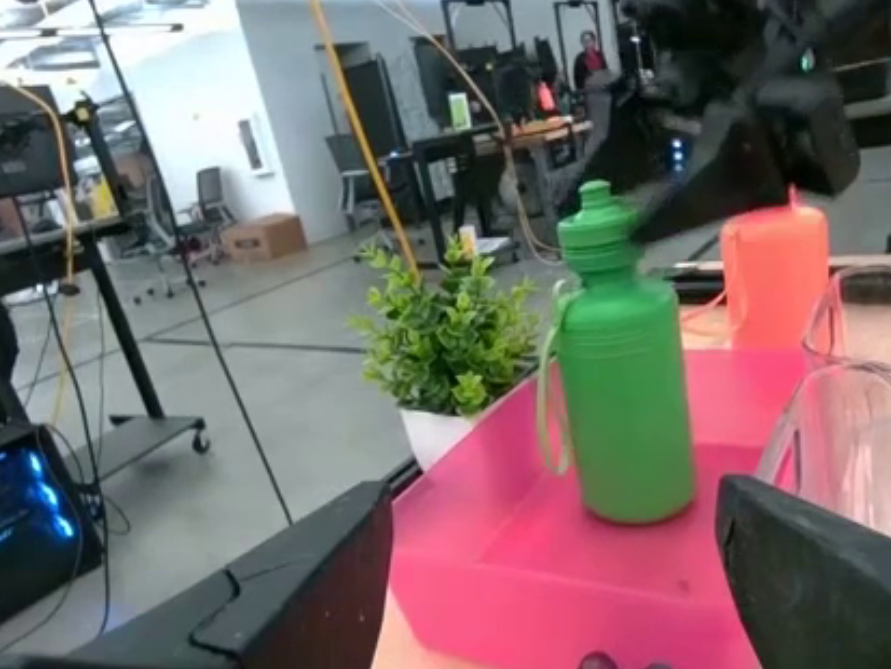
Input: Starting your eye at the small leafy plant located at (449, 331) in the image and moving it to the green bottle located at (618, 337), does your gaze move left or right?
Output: Right
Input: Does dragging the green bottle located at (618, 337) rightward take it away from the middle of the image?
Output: Yes
